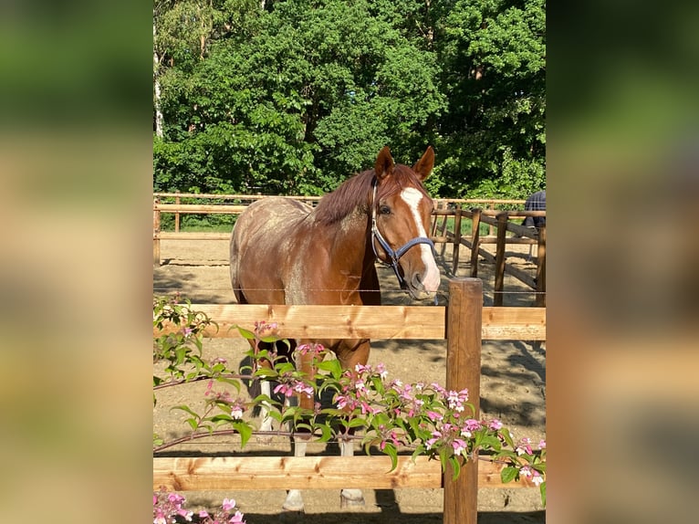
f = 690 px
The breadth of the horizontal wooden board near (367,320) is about 13 centimeters.
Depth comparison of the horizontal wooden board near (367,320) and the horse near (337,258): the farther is the horse.
